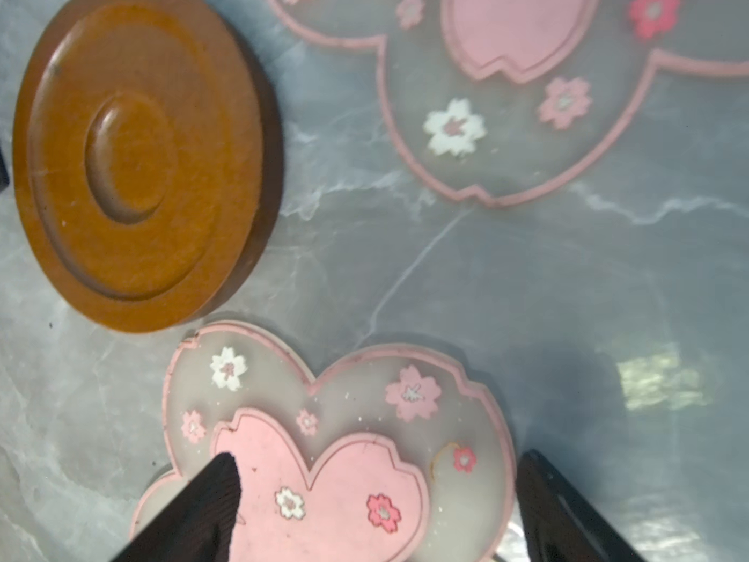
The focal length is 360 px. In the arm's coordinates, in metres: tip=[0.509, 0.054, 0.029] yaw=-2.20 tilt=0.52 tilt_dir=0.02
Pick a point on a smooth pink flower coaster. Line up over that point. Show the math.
Smooth pink flower coaster: pixel (351, 522)
Spot straight below the gripper: (388, 441)
Offset right in the image ≈ -0.013 m
Offset up in the image ≈ -0.027 m
Image right, in the arm's axes = (cos(yaw), sin(yaw)) = (cos(-2.20), sin(-2.20)) = (-0.589, -0.808)
Image up, in the arm's axes = (-sin(yaw), cos(yaw)) = (0.808, -0.589)
Move = offset right * image right + offset up * image up = -0.013 * (-0.589, -0.808) + (-0.027) * (0.808, -0.589) = (-0.014, 0.026) m
Goal = tip + move = (0.509, 0.054) + (-0.014, 0.026) = (0.495, 0.080) m
Length of the move = sqrt((-0.014)^2 + 0.026^2) = 0.030 m
Lined up already (within 0.02 m)? 0.030 >= 0.02, so no
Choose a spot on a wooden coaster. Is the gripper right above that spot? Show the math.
Wooden coaster: pixel (150, 168)
Spot straight below the gripper: (388, 441)
Offset right in the image ≈ -0.083 m
Offset up in the image ≈ 0.080 m
Image right, in the arm's axes = (cos(yaw), sin(yaw)) = (cos(-2.20), sin(-2.20)) = (-0.589, -0.808)
Image up, in the arm's axes = (-sin(yaw), cos(yaw)) = (0.808, -0.589)
Move = offset right * image right + offset up * image up = -0.083 * (-0.589, -0.808) + 0.080 * (0.808, -0.589) = (0.114, 0.020) m
Goal = tip + move = (0.509, 0.054) + (0.114, 0.020) = (0.623, 0.074) m
Length of the move = sqrt(0.114^2 + 0.020^2) = 0.116 m
Lined up (within 0.02 m)? 0.116 >= 0.02, so no
